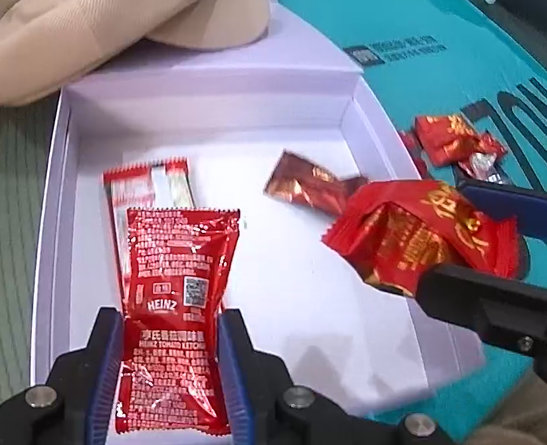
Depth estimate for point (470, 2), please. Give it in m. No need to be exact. 0.62m
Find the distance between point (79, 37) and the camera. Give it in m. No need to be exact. 0.20m
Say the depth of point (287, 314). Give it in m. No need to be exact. 0.24m
